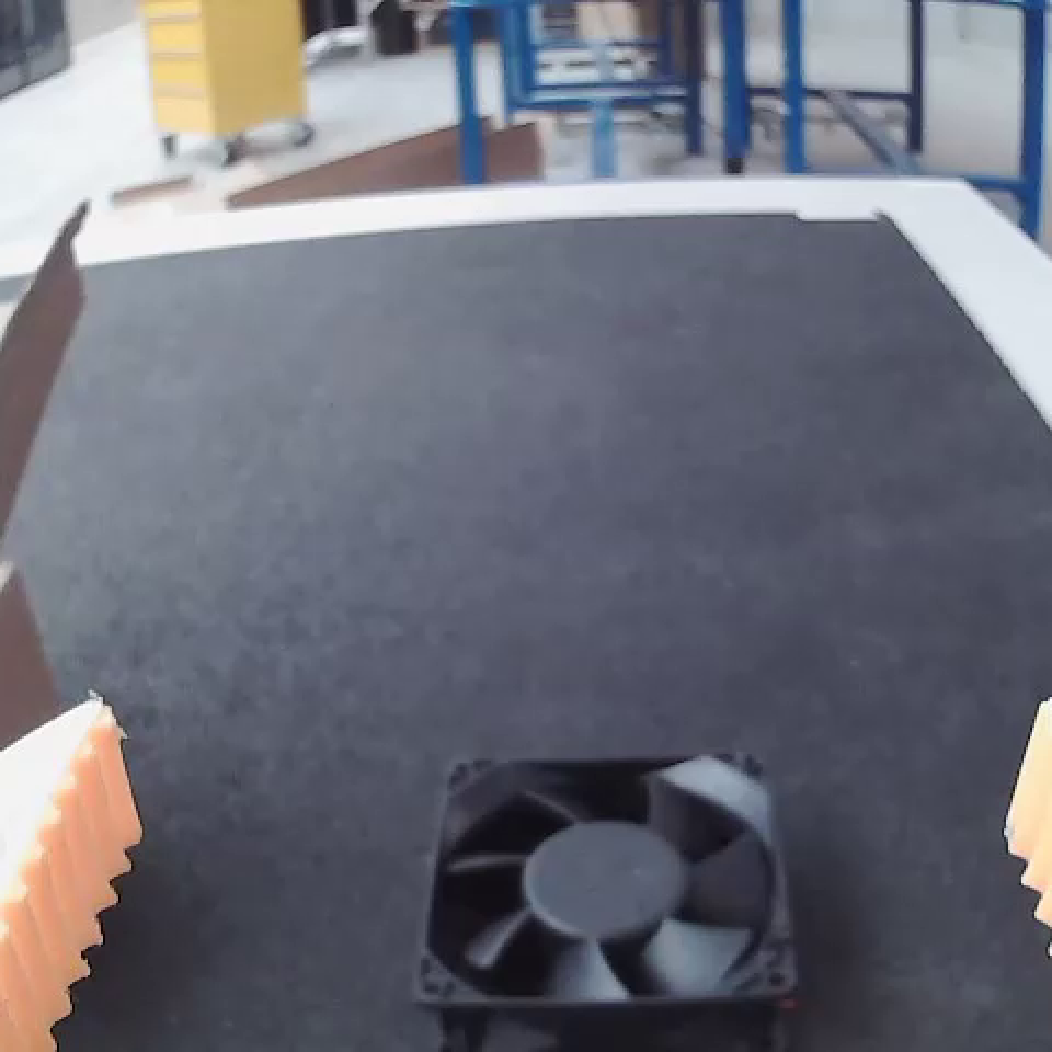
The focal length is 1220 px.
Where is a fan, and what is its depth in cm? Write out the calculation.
Location: (610, 888)
Edge pixels: (430, 900), (782, 890)
Size in pixels = sqrt((782 - 430)^2 + (900 - 890)^2) = 352 px
True size: about 9.3 cm
Depth = focal length * true size / size in pixels = 1220 * 9.3 / 352 = 32.2 cm
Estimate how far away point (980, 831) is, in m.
0.351
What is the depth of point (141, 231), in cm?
105.3
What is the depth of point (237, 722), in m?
0.421
